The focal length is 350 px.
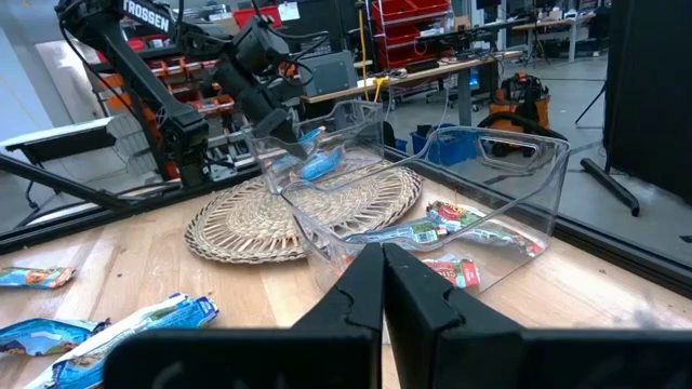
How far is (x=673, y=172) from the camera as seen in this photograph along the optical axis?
76.10 inches

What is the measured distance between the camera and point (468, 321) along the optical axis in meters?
0.06

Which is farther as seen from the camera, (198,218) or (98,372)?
(198,218)

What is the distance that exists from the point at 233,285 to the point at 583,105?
427.0 cm

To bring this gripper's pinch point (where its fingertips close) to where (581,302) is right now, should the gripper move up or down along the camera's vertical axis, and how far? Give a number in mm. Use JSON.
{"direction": "down", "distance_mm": 70}

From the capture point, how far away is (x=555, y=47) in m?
5.22

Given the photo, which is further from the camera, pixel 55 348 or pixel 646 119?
pixel 646 119

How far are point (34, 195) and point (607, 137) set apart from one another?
17.015ft

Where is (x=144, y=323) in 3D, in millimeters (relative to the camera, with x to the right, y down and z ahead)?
(-196, 122, 332)

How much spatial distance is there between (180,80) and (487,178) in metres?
2.31

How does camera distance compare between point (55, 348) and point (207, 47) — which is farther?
point (207, 47)

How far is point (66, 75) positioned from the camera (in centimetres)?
435.7

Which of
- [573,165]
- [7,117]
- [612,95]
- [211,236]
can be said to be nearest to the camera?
[211,236]

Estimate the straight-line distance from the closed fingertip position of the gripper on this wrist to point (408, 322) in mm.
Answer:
35

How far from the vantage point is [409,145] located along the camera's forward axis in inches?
131.62

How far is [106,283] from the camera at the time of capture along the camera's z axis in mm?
460

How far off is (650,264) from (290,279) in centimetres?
34.3

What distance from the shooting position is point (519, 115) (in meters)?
2.78

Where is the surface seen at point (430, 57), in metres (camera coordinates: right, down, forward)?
(0.855, -1.439, 3.621)

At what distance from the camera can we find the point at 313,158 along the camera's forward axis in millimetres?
666

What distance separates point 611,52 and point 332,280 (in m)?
2.85

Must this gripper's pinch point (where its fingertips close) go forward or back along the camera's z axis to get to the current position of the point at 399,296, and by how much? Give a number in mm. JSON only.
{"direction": "back", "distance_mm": 28}

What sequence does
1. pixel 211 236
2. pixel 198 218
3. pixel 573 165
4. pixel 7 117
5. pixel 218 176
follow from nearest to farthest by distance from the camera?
pixel 211 236 < pixel 198 218 < pixel 218 176 < pixel 573 165 < pixel 7 117

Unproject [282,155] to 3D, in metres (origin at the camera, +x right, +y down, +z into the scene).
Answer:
(-0.121, -0.076, 0.648)

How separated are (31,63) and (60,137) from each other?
1707 mm

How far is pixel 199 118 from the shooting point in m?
0.68

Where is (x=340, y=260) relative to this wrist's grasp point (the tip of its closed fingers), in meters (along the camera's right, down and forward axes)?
(-0.017, 0.034, 0.175)
